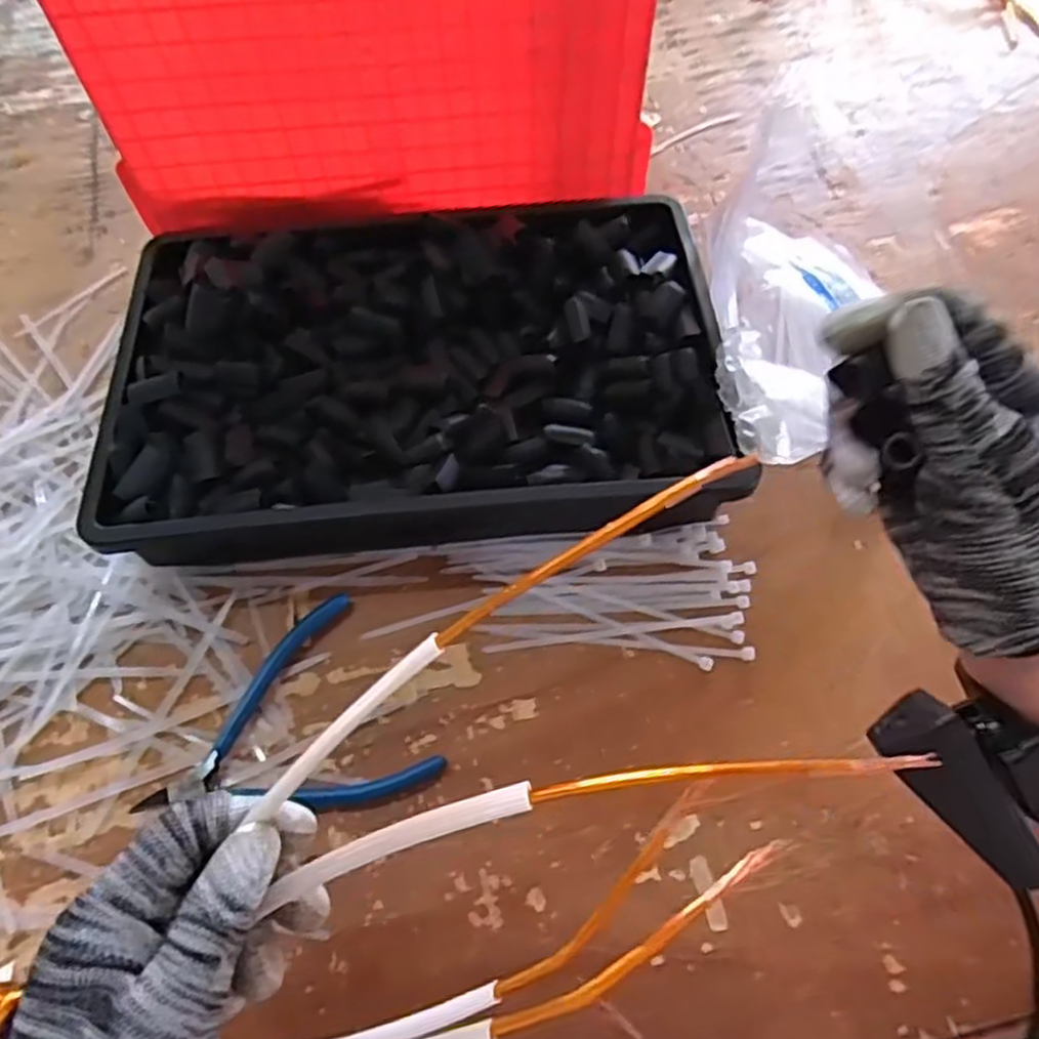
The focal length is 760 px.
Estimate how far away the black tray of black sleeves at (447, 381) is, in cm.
48.8
